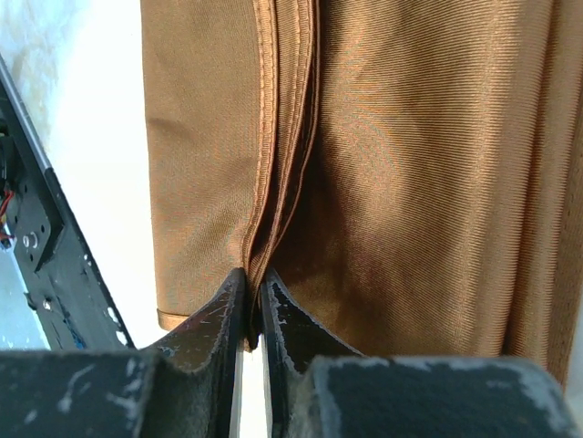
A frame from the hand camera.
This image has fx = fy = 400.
From the viewpoint of this photo, the napkin at x=424, y=173 is 4.5 inches away.
The range from the camera to the point at x=158, y=149 is 7.2 inches.
The point at x=164, y=108 appears at a camera distance of 7.0 inches.
Between the napkin at x=424, y=173 and the point at x=166, y=276, the distance is 5.0 inches.
Looking at the point at x=574, y=356 and the point at x=176, y=194, the one further back is the point at x=176, y=194.
The photo places the point at x=424, y=355 at a depth of 4.8 inches.
